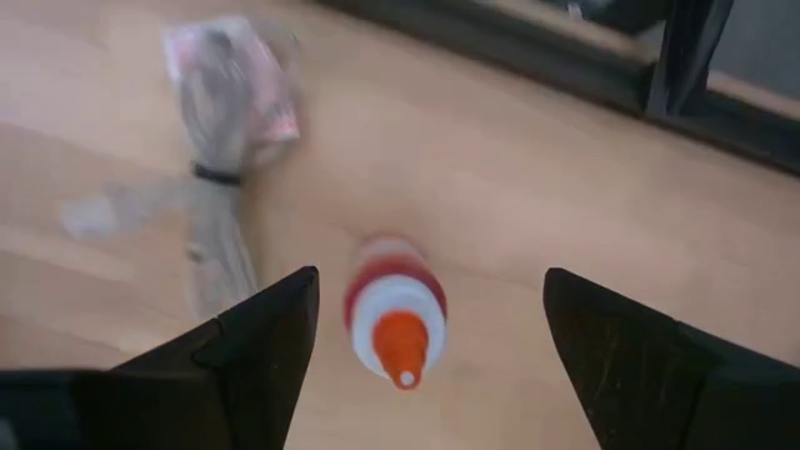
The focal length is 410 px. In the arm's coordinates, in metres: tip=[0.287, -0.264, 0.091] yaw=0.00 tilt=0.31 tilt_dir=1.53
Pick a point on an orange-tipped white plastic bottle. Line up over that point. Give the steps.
Orange-tipped white plastic bottle: at (395, 304)
Going straight down, the gripper lands at: (434, 287)
Offset right in the picture ~ -0.011 m
Offset up in the picture ~ -0.003 m
Picture right, in the arm's axes = (cos(yaw), sin(yaw)) = (cos(0.00), sin(0.00)) = (1.000, 0.000)
Picture up, in the arm's axes = (-sin(yaw), cos(yaw)) = (0.000, 1.000)
Move = offset right * picture right + offset up * picture up = -0.011 * (1.000, 0.000) + (-0.003) * (0.000, 1.000) = (-0.011, -0.003) m
Target = tip + move = (0.287, -0.264) + (-0.011, -0.003) = (0.276, -0.267) m
Distance to move = sqrt((-0.011)**2 + (-0.003)**2) = 0.011 m
Lined up already (within 0.02 m)? 0.011 < 0.02, so yes
